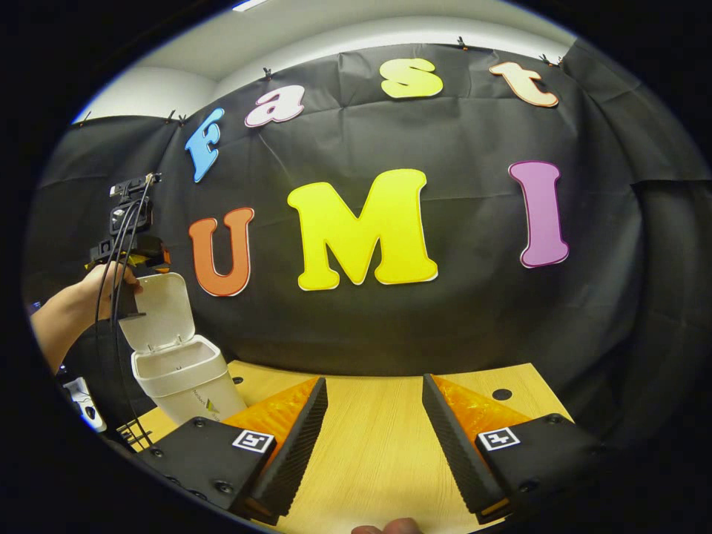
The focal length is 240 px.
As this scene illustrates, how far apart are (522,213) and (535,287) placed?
0.21 m

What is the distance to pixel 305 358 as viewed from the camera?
26.98 inches

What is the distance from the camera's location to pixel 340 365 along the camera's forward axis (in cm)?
66.3

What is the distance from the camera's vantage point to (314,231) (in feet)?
2.00

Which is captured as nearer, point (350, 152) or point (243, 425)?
point (243, 425)

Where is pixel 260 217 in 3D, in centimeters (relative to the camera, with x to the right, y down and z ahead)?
(-28.7, -16.7, 65.8)

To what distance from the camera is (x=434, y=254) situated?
0.53m

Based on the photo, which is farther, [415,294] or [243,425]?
[415,294]

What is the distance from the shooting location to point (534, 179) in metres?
0.44

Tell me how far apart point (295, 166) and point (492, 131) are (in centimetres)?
56.8

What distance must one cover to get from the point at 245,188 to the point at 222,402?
2.212 feet

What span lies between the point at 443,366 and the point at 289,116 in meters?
1.01

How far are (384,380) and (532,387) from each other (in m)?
0.44

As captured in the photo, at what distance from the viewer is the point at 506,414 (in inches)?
2.94

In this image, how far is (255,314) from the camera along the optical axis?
692 millimetres

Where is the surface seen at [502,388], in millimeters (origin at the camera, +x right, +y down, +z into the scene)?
(379, 364, 460)

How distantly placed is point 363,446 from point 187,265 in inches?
35.44

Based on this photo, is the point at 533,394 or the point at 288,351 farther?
the point at 288,351

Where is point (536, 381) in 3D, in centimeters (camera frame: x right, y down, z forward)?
(48.3, 35.4, 43.2)

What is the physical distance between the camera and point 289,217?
633 mm

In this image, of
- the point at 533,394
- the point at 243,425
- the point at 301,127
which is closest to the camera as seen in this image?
the point at 243,425

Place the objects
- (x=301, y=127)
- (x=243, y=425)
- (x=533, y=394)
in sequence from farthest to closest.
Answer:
(x=301, y=127) → (x=533, y=394) → (x=243, y=425)

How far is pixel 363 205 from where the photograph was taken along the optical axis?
574 mm
